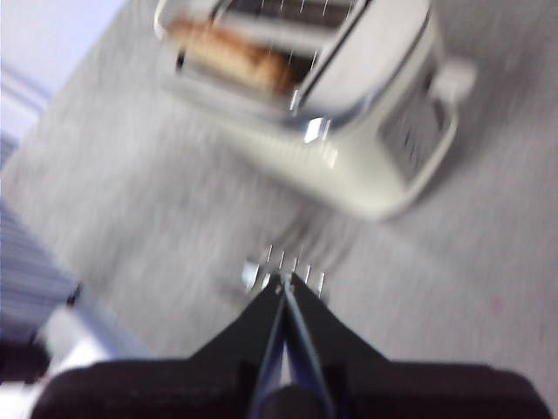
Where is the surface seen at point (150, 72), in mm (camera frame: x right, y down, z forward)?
(-243, -243, 708)

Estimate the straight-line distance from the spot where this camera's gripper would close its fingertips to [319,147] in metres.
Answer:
0.171

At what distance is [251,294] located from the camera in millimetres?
445

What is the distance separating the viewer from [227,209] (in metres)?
0.509

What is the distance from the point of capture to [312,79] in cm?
27.7

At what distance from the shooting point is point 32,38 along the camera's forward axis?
116.0cm

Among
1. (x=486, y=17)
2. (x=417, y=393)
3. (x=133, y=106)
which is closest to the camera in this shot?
(x=417, y=393)

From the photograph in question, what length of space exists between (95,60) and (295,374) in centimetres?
89.0

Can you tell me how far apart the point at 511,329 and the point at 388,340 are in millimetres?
101

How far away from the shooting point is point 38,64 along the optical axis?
123.1 cm

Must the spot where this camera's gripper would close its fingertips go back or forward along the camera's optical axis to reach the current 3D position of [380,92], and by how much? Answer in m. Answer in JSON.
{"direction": "forward", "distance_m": 0.133}

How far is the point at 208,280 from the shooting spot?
47.9 centimetres

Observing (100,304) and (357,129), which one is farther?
(100,304)

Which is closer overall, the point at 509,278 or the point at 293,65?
the point at 293,65

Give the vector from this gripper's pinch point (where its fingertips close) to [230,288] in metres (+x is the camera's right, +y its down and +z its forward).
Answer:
(-0.066, 0.065, 0.338)

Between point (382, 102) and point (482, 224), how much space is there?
176mm

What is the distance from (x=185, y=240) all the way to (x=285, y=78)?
0.972ft

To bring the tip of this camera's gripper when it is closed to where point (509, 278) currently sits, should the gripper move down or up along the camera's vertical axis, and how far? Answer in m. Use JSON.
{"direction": "down", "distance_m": 0.031}

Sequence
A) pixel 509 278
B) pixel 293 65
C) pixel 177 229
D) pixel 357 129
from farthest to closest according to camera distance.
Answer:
1. pixel 177 229
2. pixel 509 278
3. pixel 293 65
4. pixel 357 129

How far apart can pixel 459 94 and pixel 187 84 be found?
22.0cm

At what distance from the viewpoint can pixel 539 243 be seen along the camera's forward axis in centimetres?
33.6

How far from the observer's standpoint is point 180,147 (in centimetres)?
59.5

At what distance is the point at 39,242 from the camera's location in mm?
667

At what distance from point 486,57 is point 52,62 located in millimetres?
1289

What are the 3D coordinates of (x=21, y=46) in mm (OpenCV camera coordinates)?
(-787, -480, 1167)

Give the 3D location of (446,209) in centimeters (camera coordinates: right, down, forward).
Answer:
(15.6, 0.2, 38.2)

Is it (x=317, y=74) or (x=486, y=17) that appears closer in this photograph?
(x=317, y=74)
